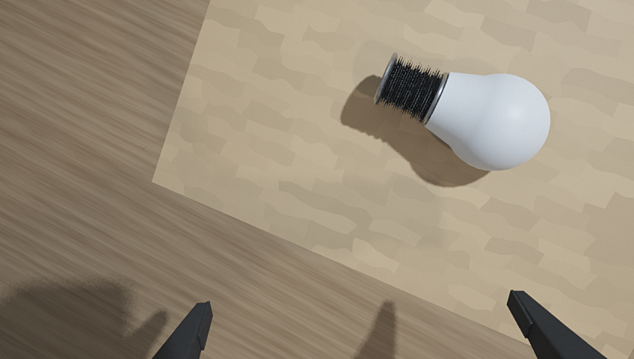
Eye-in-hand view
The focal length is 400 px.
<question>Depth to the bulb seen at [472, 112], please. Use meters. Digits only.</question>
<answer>0.166</answer>
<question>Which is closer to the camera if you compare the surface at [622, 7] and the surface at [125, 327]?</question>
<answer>surface at [622, 7]</answer>
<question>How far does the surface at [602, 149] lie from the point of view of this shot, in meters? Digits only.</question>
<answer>0.194</answer>
